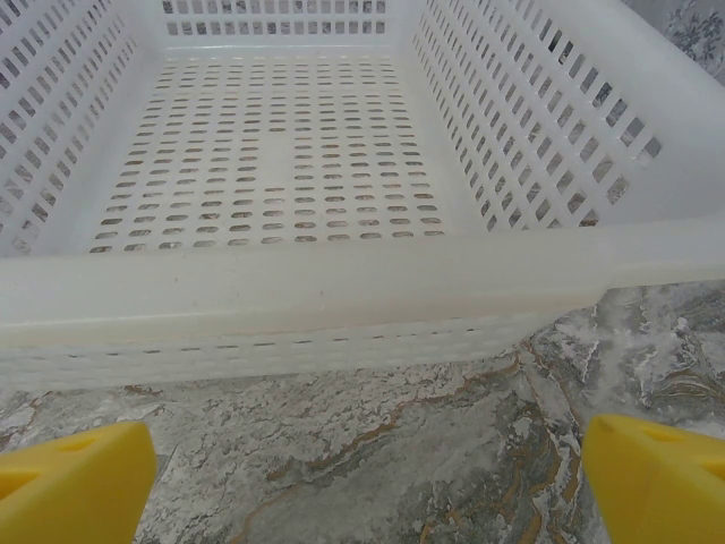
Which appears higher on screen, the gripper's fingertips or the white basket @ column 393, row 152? The white basket @ column 393, row 152 is higher in the image.
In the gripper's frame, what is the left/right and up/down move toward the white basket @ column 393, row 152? It's 1.7 centimeters to the right and 2.4 centimeters up in the gripper's frame.
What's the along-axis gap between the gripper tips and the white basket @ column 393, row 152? About 19.8 centimeters.
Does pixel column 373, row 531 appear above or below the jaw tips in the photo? Pixel column 373, row 531 appears below the jaw tips in the photo.
